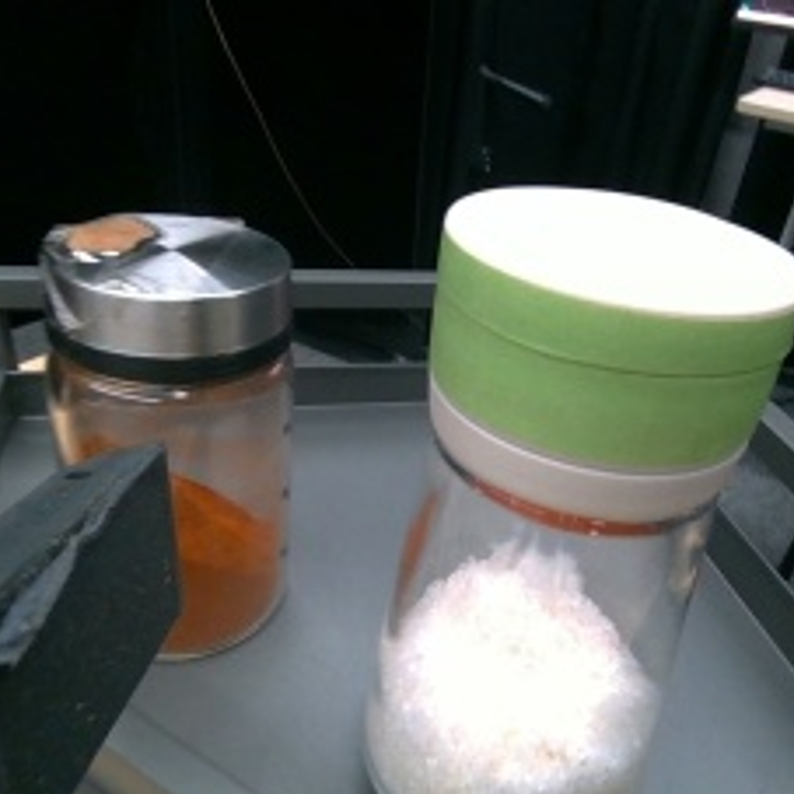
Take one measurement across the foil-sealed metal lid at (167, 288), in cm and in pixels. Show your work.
Physical span ≈ 4.6 cm
Opposite edges: (47, 288), (288, 288)
Apparent span = 288 - 47 = 241 px
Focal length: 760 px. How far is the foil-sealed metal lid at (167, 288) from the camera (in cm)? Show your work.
Distance = focal length · physical span / apparent span = 760 · 4.6 / 241 = 14.5 cm
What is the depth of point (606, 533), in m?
0.113
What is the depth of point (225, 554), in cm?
18.3
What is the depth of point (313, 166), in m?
1.447
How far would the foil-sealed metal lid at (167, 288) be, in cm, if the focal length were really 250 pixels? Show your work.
Distance = focal length · physical span / apparent span = 250 · 4.6 / 241 = 4.8 cm
